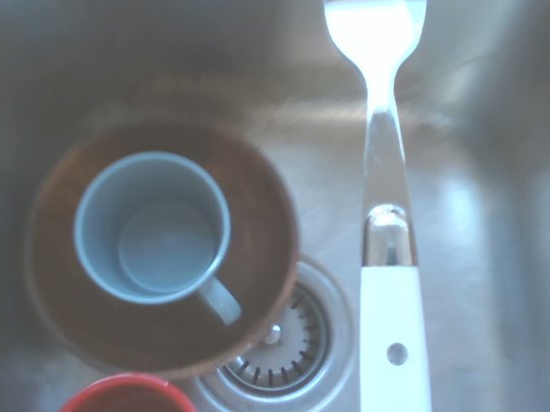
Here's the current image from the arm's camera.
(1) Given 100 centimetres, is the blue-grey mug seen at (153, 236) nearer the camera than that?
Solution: Yes
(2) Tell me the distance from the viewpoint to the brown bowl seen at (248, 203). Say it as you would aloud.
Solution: Forty-six centimetres
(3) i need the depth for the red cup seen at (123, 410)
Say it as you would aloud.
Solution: Forty-three centimetres
